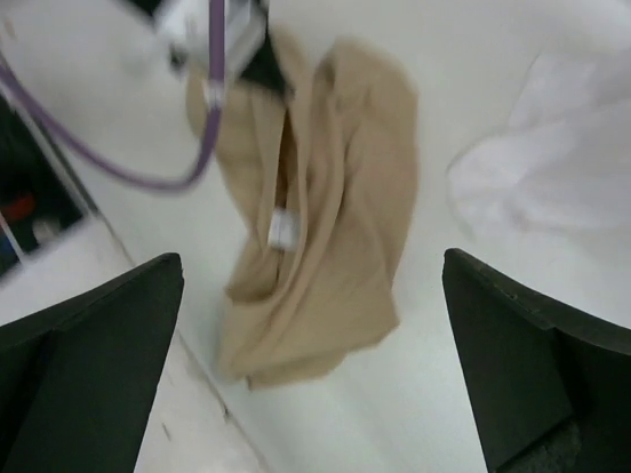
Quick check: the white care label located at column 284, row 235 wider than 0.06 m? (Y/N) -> N
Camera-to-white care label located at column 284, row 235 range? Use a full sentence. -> The camera is separated from the white care label located at column 284, row 235 by 0.44 m.
